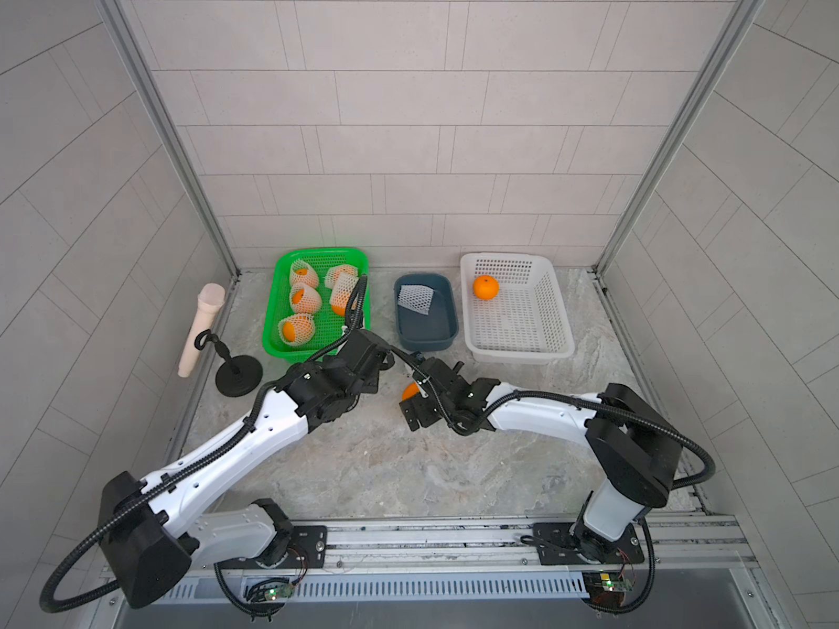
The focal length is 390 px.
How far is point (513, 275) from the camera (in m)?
1.161
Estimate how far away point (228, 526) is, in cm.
54.0
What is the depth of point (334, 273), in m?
1.119
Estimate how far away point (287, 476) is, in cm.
82.7
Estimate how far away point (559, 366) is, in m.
1.007
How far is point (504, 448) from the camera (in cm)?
87.1
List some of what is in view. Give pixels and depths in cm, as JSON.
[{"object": "white foam net", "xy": [417, 297], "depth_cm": 108.8}, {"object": "orange front right", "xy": [485, 287], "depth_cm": 112.2}, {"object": "beige microphone", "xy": [211, 296], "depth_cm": 76.3}]
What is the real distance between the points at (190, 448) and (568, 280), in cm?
112.1
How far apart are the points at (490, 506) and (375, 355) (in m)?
0.465
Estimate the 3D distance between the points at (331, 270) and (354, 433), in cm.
48.0
